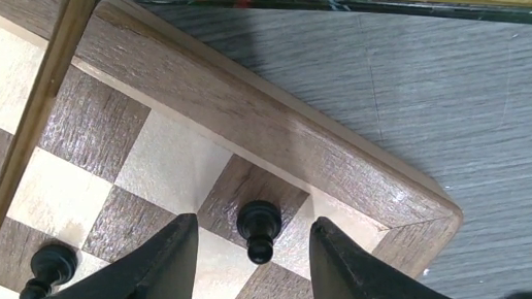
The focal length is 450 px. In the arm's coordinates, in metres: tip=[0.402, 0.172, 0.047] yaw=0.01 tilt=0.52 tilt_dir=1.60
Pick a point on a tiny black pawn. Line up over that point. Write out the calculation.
Tiny black pawn: at (260, 222)
Spot straight below the gripper: (250, 224)
Error right in the image ≈ 0.004 m
Error up in the image ≈ 0.001 m
Image right, in the arm's axes = (cos(yaw), sin(yaw)) = (cos(0.01), sin(0.01)) = (1.000, 0.010)
Image up, in the arm's axes = (-sin(yaw), cos(yaw)) = (-0.010, 1.000)
Move = error right · image right + error up · image up = 0.004 · (1.000, 0.010) + 0.001 · (-0.010, 1.000) = (0.004, 0.001) m
New position = tip + move = (0.402, 0.172) + (0.004, 0.001) = (0.406, 0.173) m
Distance to move = √(0.004² + 0.001²) = 0.004 m
Already lined up (within 0.02 m)? 0.004 < 0.02, so yes
